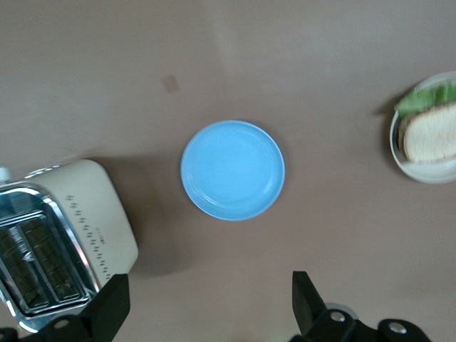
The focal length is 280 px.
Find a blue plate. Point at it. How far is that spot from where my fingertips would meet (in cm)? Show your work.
Where the fingertips would meet: at (212, 278), depth: about 16.4 cm
Blue plate: at (232, 169), depth: about 54.7 cm
Ahead = object depth - fingertip depth = 54.7 - 16.4 = 38.3 cm
Right of the fingertips: about 1.5 cm
Down from the fingertips: about -7.0 cm
Distance = sqrt(ahead^2 + right^2 + down^2) = sqrt(38.3^2 + 1.5^2 + (-7.0)^2) = 39.0 cm
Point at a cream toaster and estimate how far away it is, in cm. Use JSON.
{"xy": [64, 242], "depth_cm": 40.2}
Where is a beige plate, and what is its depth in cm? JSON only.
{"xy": [427, 172], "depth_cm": 53.5}
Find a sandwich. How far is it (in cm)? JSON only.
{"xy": [430, 132], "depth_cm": 50.9}
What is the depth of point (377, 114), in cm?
52.1
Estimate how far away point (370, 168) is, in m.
0.549
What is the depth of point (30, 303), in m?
0.436
